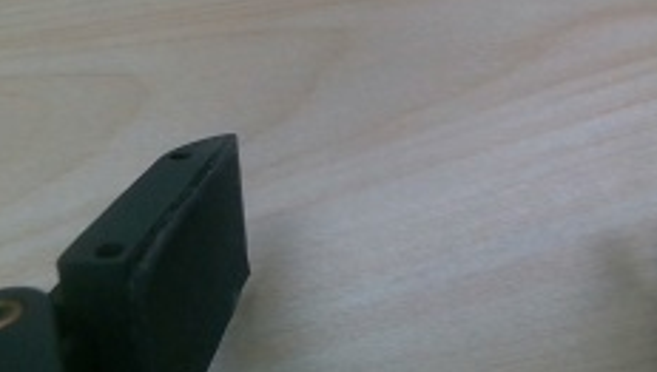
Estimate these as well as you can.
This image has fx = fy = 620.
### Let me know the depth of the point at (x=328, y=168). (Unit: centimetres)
Approximately 12.4 cm

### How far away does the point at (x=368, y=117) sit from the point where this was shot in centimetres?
Approximately 12.7 cm

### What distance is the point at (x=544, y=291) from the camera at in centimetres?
Approximately 11.0 cm

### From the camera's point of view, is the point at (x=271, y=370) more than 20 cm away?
No

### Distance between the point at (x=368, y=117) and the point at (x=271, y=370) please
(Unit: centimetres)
Approximately 5.2 cm

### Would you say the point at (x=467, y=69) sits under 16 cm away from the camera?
Yes

